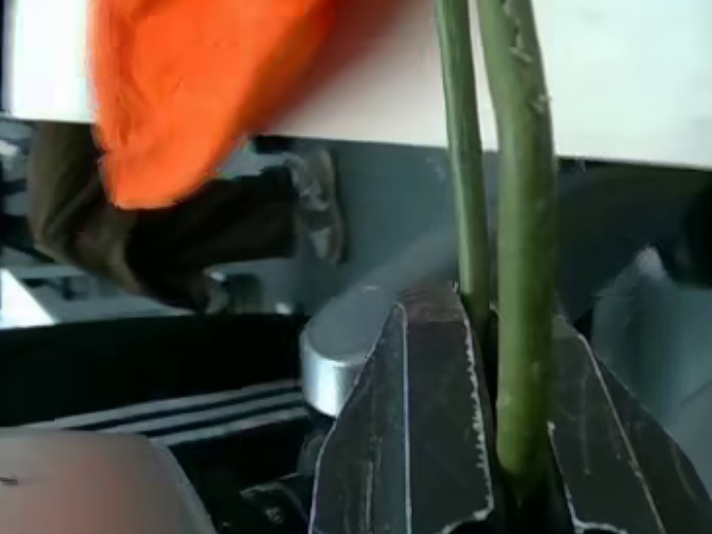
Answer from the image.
(1) So how far away from us is the surface at (x=527, y=365) in this picture (m)?
Solution: 0.062
(2) I need to know which is nearer the camera, the surface at (x=527, y=484) or the surface at (x=176, y=14).
Solution: surface at (x=527, y=484)
(3) Depth to the surface at (x=453, y=455), please. Answer in m.
Solution: 0.061
